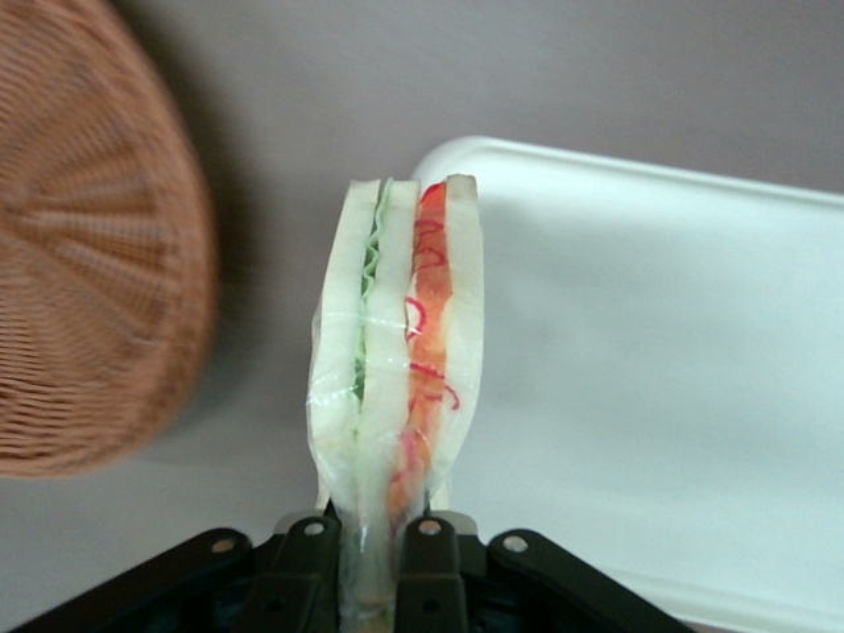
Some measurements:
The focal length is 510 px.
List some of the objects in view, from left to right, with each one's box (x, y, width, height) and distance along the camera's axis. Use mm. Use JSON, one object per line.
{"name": "brown wicker basket", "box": [0, 0, 215, 477], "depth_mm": 280}
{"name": "white plastic tray", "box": [417, 137, 427, 496], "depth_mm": 285}

